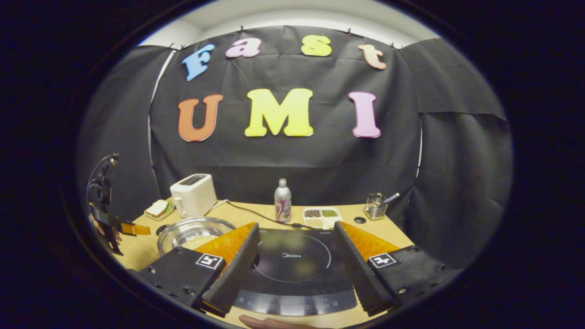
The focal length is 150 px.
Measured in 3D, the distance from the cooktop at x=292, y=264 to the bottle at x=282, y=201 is 11.2 inches.
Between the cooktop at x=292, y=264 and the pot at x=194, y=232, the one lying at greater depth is the pot.
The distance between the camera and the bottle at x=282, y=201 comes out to 21.0 inches.
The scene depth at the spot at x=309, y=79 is 26.7 inches.
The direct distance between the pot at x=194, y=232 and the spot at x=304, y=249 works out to 14.0 inches.
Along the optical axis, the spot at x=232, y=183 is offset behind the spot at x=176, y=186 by 12.8 inches.
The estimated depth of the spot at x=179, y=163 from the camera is 27.4 inches.
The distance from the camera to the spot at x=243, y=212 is 24.0 inches.
